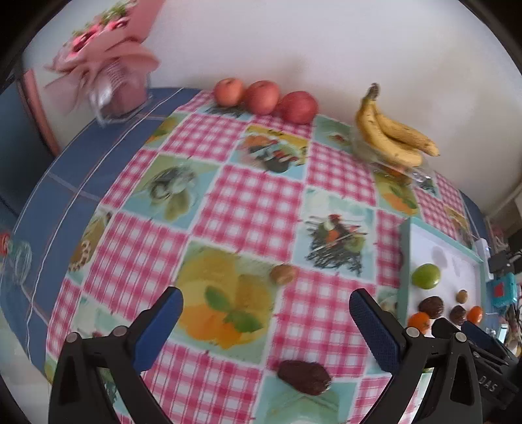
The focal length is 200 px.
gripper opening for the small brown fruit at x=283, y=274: 3.0 cm
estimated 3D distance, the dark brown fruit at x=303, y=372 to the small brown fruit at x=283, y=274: 10.4 cm
